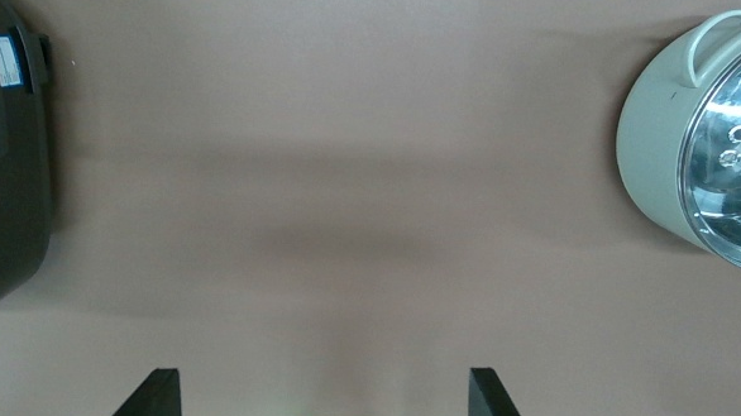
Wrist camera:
Prompt: How far ahead, along the approach direction, is the lid near (720, 151) from the gripper fingers? Answer in meters.
Response: The approach-axis offset between the TCP and the lid near (720, 151) is 0.280 m.

Prompt: What left-right and up-down translation of the end effector aligns it with the lid near (720, 151), leaving depth alone? Answer in meters.
Response: The planar move that aligns the end effector with the lid near (720, 151) is 0.336 m right and 0.077 m up.

